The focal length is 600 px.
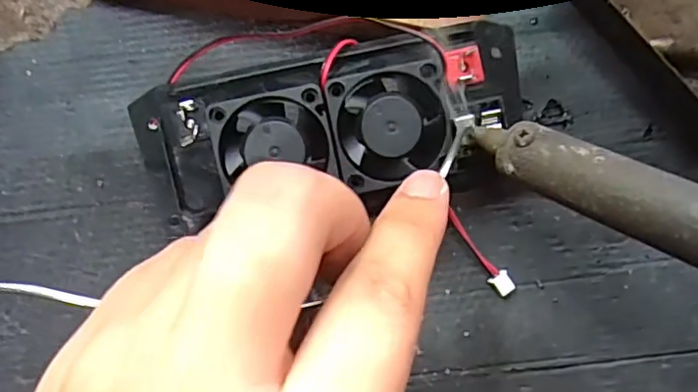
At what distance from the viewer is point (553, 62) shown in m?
0.248

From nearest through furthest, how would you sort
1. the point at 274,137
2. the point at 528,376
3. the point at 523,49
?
the point at 274,137 → the point at 528,376 → the point at 523,49

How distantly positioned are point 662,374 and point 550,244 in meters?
0.062

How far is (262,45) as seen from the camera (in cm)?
25.0

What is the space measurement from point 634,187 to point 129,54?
200 mm

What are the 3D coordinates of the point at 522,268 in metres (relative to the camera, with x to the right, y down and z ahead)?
(0.067, 0.028, 0.233)

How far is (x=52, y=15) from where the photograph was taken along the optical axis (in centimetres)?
20.4

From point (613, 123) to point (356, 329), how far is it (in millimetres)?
168

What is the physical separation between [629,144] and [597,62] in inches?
1.45

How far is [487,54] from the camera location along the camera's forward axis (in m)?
0.224

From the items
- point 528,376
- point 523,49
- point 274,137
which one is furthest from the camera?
point 523,49

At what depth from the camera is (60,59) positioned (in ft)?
0.822

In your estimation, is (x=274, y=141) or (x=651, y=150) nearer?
(x=274, y=141)

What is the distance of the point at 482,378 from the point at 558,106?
0.113 meters

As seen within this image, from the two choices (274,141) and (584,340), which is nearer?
(274,141)

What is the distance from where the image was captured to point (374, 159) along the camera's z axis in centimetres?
20.7

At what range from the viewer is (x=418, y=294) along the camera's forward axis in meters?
0.135

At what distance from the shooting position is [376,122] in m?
0.206

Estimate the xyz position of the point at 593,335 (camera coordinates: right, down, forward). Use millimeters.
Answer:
(93, 53, 227)

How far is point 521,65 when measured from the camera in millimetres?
248

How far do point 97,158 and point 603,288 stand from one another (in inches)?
8.14

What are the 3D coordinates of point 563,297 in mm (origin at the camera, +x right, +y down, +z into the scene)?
(82, 39, 230)

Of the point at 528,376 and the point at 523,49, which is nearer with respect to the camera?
the point at 528,376
